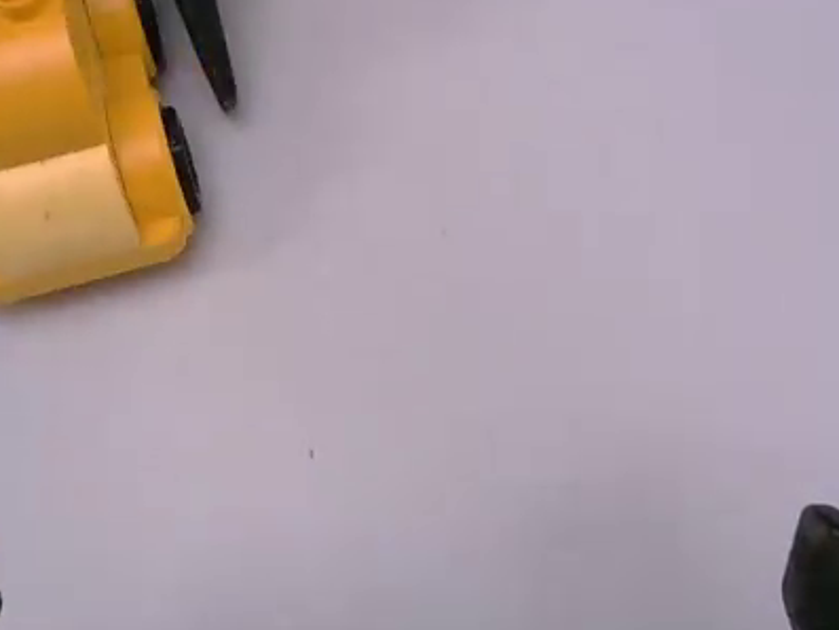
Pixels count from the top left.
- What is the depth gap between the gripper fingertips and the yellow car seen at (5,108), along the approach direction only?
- About 3.4 in along the axis.
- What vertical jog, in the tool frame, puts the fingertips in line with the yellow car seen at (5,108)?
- Move 1.1 in up.
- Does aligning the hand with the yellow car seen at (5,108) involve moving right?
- no
